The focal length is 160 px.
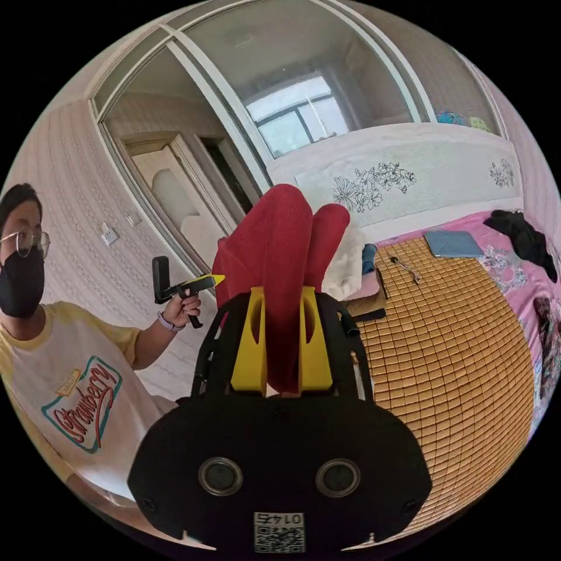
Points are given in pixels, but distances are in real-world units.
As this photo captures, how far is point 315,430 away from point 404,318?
1.645 ft

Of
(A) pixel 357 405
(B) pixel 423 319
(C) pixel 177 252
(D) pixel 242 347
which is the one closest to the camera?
(A) pixel 357 405

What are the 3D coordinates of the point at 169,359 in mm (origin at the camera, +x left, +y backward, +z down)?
(617, -739, 408)

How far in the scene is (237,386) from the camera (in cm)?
5.8

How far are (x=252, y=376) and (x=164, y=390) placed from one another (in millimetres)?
1006

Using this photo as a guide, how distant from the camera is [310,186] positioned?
599 mm

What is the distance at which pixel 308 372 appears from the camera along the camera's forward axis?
62 mm

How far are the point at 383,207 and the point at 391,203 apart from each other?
0.150 feet

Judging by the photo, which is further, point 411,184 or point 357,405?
point 411,184

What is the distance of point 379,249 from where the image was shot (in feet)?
2.096

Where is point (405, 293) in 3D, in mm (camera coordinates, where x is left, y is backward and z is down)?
(-411, -437, 24)

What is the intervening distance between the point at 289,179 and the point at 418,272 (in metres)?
0.625

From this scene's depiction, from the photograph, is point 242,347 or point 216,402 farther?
point 242,347

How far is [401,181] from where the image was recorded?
477 millimetres

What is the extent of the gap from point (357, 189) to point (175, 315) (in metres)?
0.771

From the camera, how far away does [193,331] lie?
94.0cm

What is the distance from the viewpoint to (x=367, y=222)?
24.45 inches

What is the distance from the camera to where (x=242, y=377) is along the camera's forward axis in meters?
0.061

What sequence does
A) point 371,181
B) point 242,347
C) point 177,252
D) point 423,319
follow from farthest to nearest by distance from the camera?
point 177,252 → point 371,181 → point 423,319 → point 242,347

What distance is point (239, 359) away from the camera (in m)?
0.068

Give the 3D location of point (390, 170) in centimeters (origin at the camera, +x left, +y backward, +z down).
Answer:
(-44.6, -46.7, -46.7)

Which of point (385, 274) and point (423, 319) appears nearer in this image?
point (423, 319)

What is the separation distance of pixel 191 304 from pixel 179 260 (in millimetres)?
829
